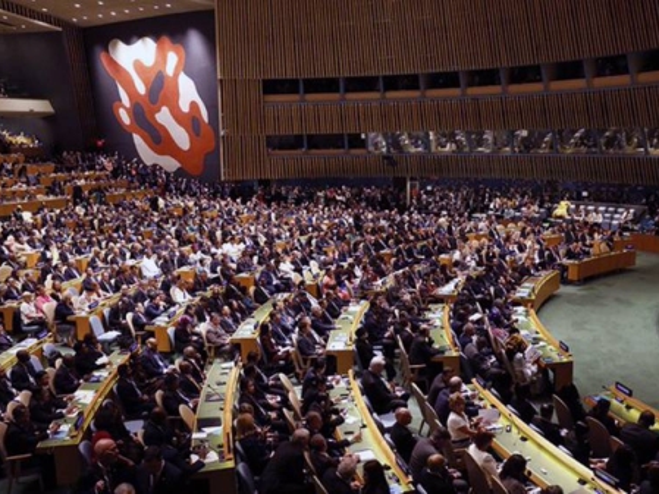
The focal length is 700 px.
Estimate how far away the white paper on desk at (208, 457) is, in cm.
631.2
